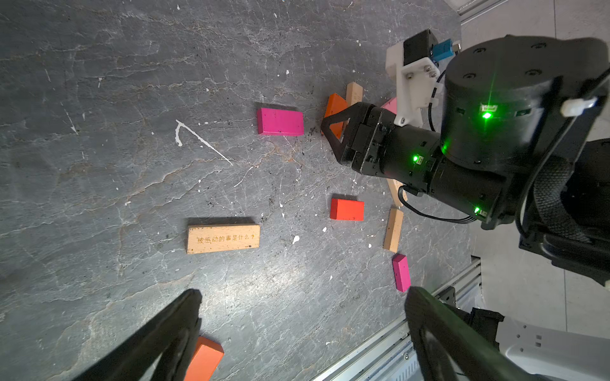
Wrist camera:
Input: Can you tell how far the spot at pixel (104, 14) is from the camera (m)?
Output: Approximately 0.188 m
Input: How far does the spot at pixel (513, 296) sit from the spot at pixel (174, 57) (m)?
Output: Approximately 0.968 m
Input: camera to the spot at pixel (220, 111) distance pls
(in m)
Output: Approximately 0.242 m
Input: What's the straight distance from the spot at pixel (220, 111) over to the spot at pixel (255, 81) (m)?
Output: Approximately 0.061 m
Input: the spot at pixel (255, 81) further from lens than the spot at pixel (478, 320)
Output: No
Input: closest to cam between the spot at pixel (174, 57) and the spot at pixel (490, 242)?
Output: The spot at pixel (174, 57)
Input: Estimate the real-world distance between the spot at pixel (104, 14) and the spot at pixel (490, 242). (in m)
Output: Approximately 0.939 m
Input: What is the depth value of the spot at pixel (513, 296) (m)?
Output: Approximately 0.634 m
